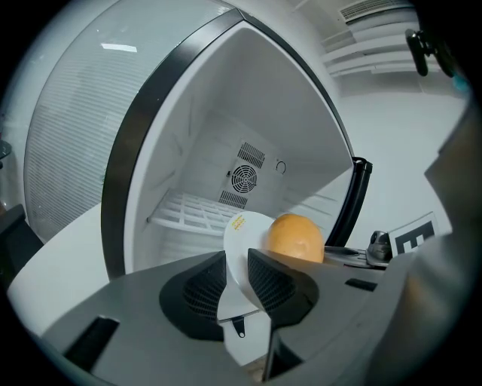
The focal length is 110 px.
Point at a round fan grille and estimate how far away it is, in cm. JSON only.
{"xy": [244, 179], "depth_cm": 31.4}
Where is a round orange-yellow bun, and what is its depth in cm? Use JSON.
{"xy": [296, 238], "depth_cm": 11.6}
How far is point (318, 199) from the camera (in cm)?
28.7
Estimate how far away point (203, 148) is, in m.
0.256
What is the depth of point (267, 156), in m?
0.340
